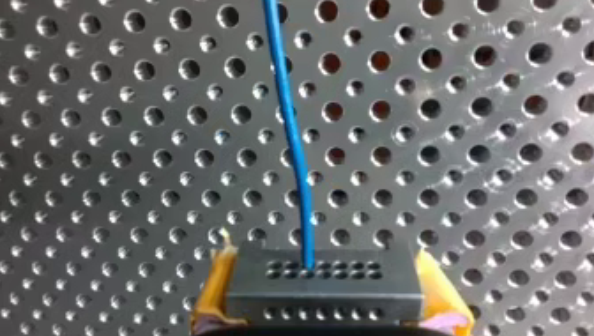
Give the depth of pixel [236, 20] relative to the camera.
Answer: I'd say 223 mm.
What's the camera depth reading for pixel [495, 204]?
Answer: Roughly 227 mm.
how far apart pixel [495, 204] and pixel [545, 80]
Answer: I get 55 mm.
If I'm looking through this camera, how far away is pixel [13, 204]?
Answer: Somewhere near 272 mm.
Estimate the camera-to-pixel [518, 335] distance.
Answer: 250 mm from the camera.
